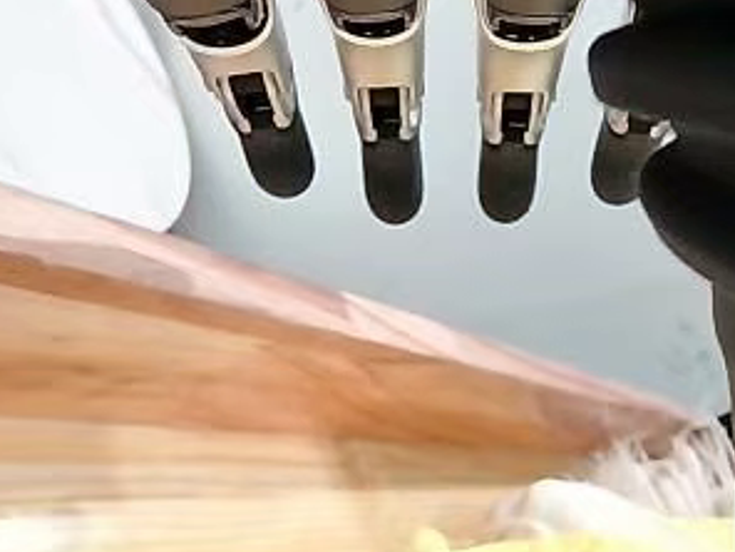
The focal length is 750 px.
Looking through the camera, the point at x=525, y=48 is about 15.5 cm away.
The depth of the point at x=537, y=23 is 14.5 cm.
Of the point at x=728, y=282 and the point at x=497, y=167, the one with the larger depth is the point at x=497, y=167.
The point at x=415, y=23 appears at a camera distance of 15.8 cm.
